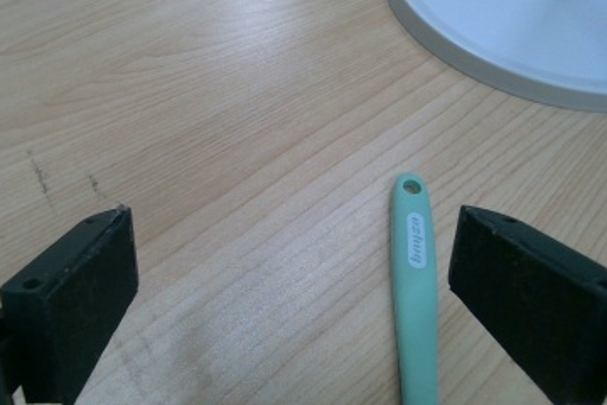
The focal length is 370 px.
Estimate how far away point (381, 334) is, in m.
0.141
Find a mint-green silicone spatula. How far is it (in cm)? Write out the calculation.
Position in the image: (417, 286)
Edge pixels: (392, 288), (437, 288)
Size in the image = 437 - 392 = 45 px
Actual size ≈ 1.7 cm
Distance from the camera = focal length · actual size / size in the image = 370 · 1.7 / 45 = 14.0 cm
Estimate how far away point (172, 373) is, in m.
0.135
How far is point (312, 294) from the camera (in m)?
0.149
